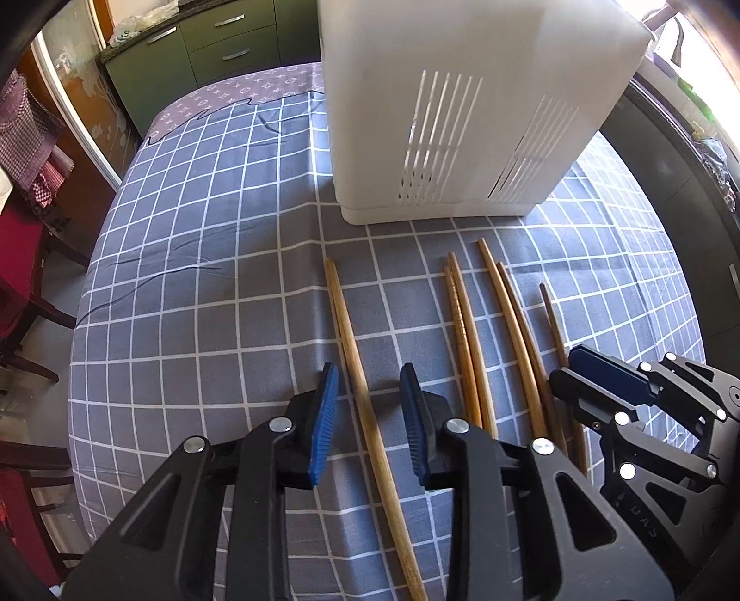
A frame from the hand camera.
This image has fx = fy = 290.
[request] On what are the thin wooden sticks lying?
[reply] On a checked cloth.
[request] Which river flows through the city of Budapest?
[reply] The Danube flows through Budapest.
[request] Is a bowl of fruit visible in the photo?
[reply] No, there is no bowl of fruit visible in the photo.
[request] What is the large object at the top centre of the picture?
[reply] It is a white plastic container with slots in its sides.
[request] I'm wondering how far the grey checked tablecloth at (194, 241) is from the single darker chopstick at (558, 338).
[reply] 228 mm
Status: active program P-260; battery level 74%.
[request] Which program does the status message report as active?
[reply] The active program is P-260.
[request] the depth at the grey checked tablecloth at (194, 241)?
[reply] 153 mm
